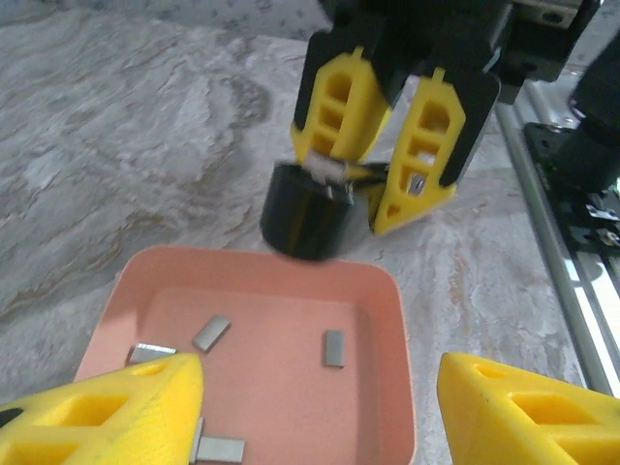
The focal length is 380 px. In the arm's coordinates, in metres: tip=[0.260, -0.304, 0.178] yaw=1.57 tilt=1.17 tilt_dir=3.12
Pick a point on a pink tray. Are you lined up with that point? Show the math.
Pink tray: at (297, 411)
Spot straight below the gripper: below the image
Error right in the image: about -0.004 m
Error up in the image: about 0.038 m
Image right, in the arm's axes = (cos(yaw), sin(yaw)) = (cos(1.57), sin(1.57)) = (0.001, 1.000)
Image up, in the arm's axes = (-sin(yaw), cos(yaw)) = (-1.000, 0.001)
Move = error right * image right + error up * image up = -0.004 * (0.001, 1.000) + 0.038 * (-1.000, 0.001) = (-0.038, -0.004) m
New position = tip + move = (0.260, -0.304) + (-0.038, -0.004) = (0.222, -0.308) m
Length of the move = sqrt((-0.038)^2 + (-0.004)^2) = 0.038 m
Lined up (within 0.02 m)? 0.038 >= 0.02, so no
